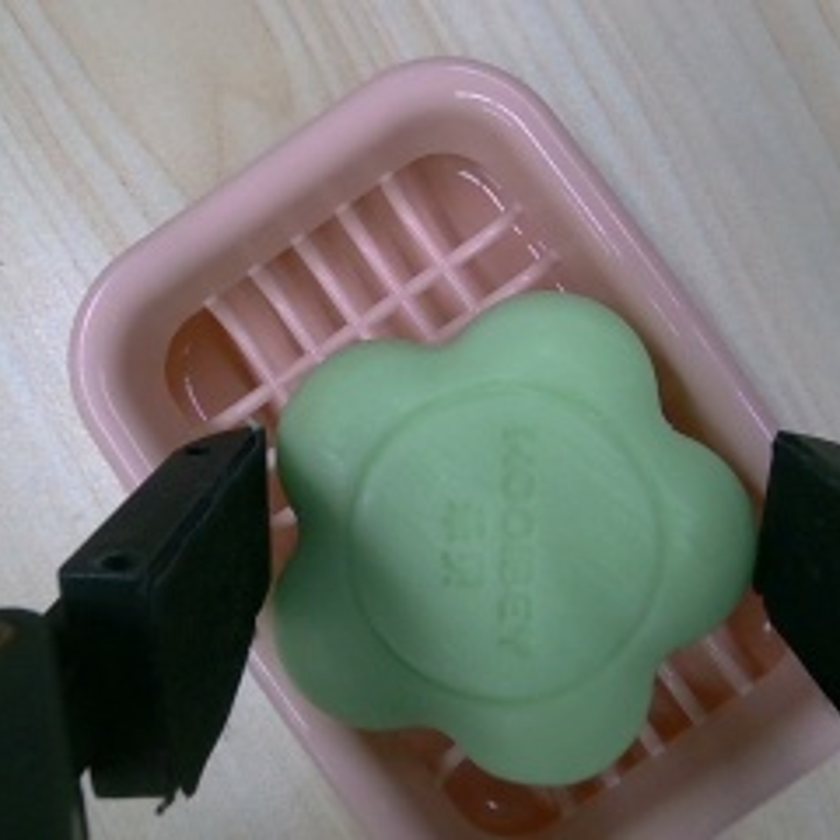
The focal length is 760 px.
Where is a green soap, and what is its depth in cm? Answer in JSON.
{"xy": [526, 551], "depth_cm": 9.3}
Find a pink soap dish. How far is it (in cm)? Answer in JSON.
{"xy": [428, 204], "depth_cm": 13.2}
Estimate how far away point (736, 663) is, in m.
0.127
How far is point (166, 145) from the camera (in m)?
0.147
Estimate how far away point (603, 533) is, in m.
0.093
